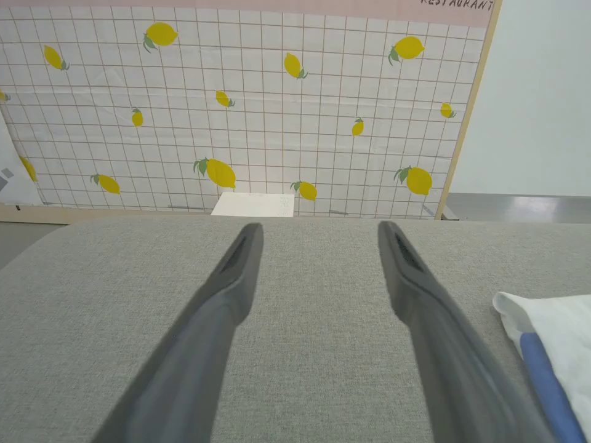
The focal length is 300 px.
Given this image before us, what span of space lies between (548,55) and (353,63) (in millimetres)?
653

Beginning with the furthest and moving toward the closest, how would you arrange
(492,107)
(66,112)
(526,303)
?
(492,107), (66,112), (526,303)

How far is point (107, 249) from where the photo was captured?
1.165 feet

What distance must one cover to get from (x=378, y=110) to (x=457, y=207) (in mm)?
610

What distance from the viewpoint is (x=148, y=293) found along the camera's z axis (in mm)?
288

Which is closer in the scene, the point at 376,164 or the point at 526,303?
the point at 526,303

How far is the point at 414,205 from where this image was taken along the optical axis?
37.33 inches

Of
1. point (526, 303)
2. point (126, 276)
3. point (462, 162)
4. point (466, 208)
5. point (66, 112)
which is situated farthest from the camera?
point (466, 208)

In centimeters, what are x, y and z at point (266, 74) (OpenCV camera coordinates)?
(-7.2, -37.4, 75.4)

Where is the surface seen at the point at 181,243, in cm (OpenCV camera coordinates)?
(-13.5, 2.6, 36.3)

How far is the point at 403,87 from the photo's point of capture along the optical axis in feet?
2.488

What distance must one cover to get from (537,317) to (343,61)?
0.698 meters

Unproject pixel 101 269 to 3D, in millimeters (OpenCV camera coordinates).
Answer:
(-202, 50, 322)

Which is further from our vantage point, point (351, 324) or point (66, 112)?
point (66, 112)

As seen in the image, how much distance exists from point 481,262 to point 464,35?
65.2 centimetres

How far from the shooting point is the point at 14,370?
222 mm

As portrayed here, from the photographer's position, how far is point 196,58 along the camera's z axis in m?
0.737

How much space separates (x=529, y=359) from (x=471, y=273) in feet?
0.347

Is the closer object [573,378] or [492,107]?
[573,378]

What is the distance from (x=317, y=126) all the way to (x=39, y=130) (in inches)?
30.71

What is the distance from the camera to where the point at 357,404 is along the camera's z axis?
19.9 centimetres

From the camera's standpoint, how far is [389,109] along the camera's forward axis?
79.2 cm

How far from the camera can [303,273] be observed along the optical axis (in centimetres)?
31.2
